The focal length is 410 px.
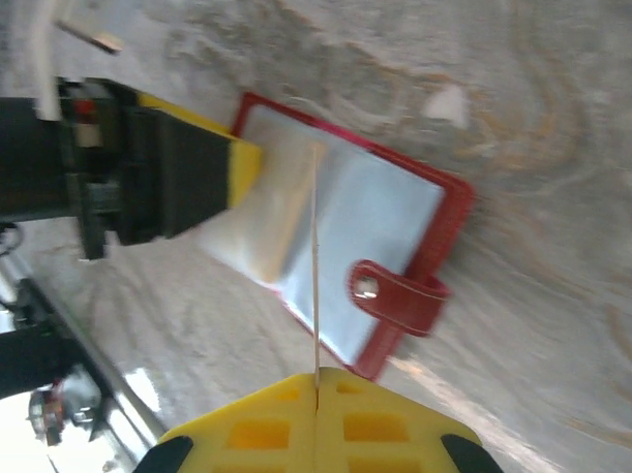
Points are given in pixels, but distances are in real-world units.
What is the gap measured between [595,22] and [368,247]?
0.417 ft

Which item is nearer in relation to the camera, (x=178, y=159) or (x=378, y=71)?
(x=178, y=159)

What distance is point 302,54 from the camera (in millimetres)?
231

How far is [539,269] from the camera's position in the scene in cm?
16.7

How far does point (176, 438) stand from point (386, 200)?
151 millimetres

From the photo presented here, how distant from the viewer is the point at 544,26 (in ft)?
0.535

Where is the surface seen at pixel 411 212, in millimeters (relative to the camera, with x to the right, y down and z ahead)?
(44, -11, 188)

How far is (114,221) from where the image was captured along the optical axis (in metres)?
0.186

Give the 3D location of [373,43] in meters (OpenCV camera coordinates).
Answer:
(0.029, -0.098, 0.206)

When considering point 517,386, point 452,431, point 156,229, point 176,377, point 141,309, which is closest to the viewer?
point 452,431

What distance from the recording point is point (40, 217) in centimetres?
18.3

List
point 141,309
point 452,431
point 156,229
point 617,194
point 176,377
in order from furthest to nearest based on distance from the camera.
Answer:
point 141,309, point 176,377, point 156,229, point 617,194, point 452,431

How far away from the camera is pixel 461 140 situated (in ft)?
0.601

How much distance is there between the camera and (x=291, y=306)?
0.230 m

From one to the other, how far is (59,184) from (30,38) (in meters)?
0.378

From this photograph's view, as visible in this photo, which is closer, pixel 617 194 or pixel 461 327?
pixel 617 194

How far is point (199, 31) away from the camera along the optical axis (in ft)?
0.918

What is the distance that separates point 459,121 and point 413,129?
22 millimetres

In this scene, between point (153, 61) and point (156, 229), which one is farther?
point (153, 61)

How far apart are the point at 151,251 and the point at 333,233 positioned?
0.582 ft

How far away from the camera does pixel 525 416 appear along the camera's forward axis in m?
0.171

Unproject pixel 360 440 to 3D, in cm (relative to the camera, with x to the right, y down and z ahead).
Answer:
(0.8, 3.7, 7.2)

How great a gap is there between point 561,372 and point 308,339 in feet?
0.415
